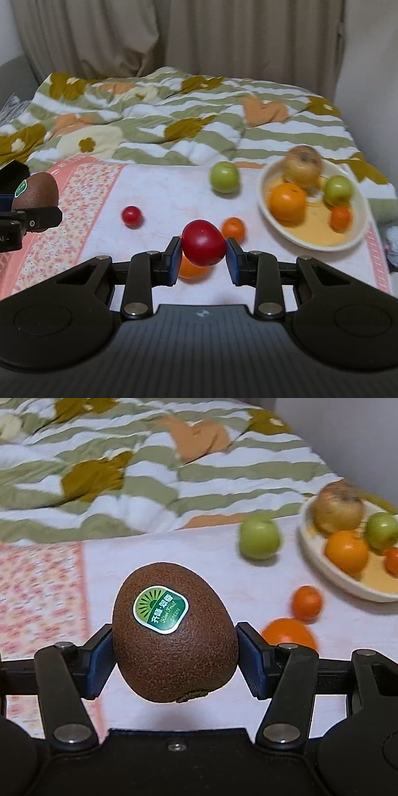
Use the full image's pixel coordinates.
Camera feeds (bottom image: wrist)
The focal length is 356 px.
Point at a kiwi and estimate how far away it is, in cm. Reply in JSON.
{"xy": [174, 639], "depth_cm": 12.3}
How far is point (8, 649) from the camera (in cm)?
28.9
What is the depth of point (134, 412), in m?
1.088
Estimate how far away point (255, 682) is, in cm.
11.3
